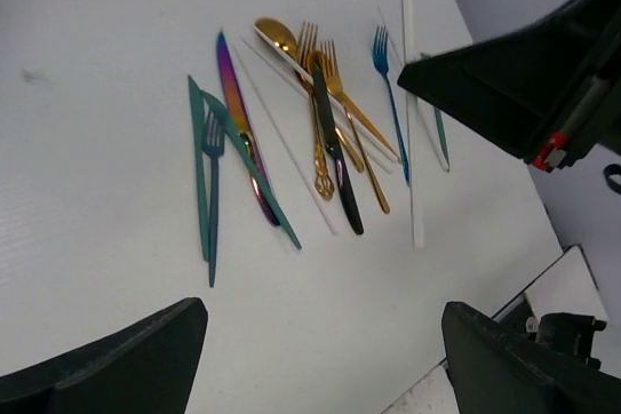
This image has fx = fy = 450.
<question>Which direction, as seen by the camera, would carry the black knife at pixel <333, 148> away from the iridescent purple knife at pixel <233, 97> rather than toward it: right or left? Format: JSON</question>
<answer>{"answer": "right"}</answer>
<question>From the camera's angle, does the iridescent purple knife at pixel <233, 97> head right if it's pushed away from the black knife at pixel <333, 148>? Format: JSON</question>
<answer>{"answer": "no"}</answer>
